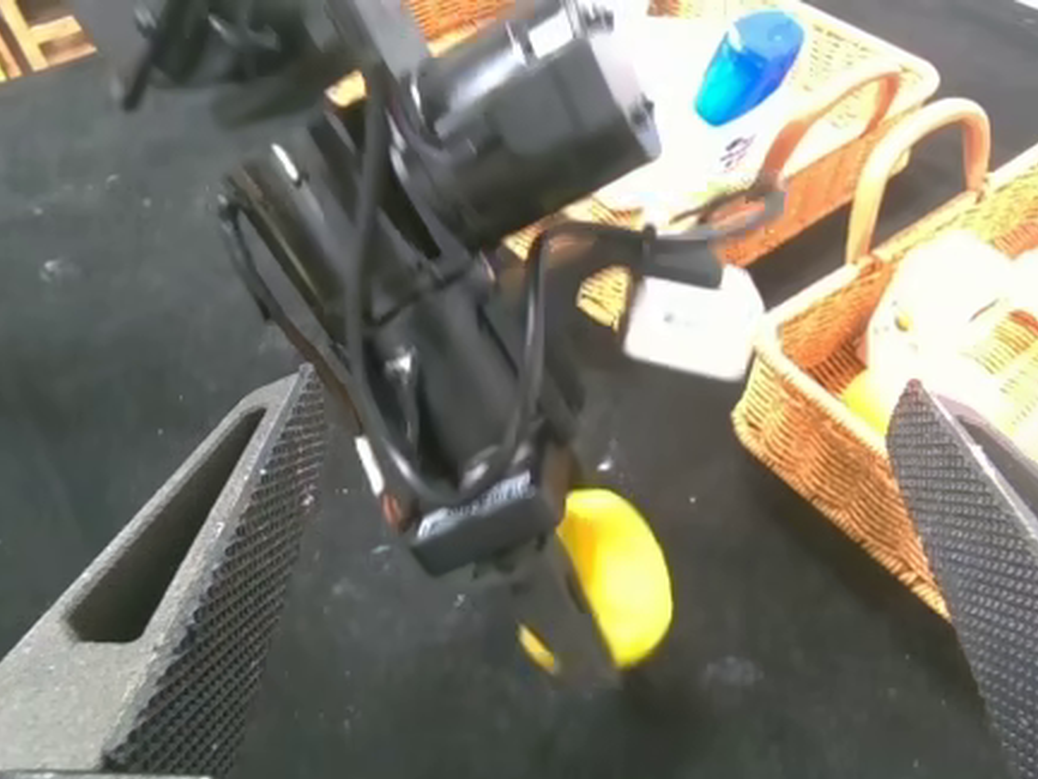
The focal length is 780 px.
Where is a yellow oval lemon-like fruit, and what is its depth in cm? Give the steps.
Position in the image: (605, 530)
Endpoints: (586, 489), (654, 645)
Size in pixels = sqrt((654 - 586)**2 + (645 - 489)**2) = 170 px
True size ~ 6.5 cm
Distance = focal length * true size / size in pixels = 780 * 6.5 / 170 = 29.8 cm
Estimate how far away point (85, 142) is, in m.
0.61
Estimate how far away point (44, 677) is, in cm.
7.4
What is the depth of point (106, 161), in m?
0.59
